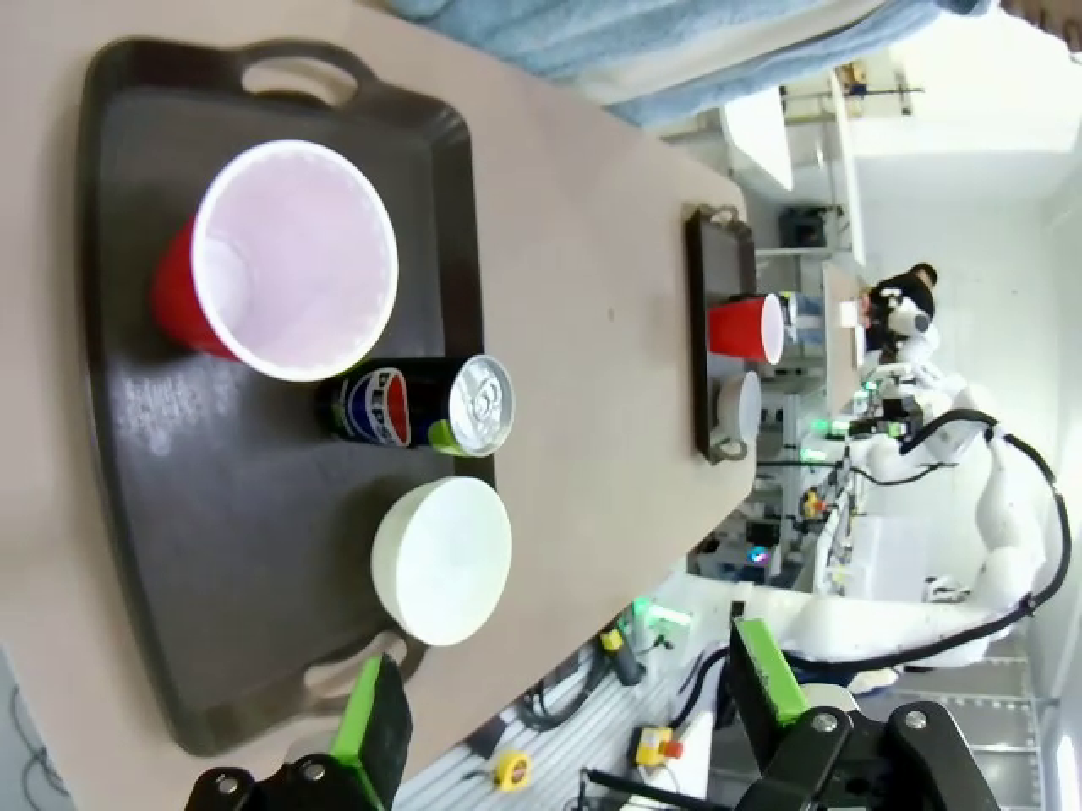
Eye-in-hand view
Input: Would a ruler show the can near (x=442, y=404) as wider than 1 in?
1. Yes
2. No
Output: 1.
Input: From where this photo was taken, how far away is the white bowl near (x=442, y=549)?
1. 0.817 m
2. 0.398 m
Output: 2.
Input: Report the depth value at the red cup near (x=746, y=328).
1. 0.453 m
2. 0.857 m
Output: 2.
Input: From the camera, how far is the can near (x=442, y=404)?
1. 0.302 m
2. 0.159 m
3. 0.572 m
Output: 1.
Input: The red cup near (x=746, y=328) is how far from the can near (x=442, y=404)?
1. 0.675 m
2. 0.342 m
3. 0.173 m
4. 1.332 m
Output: 1.
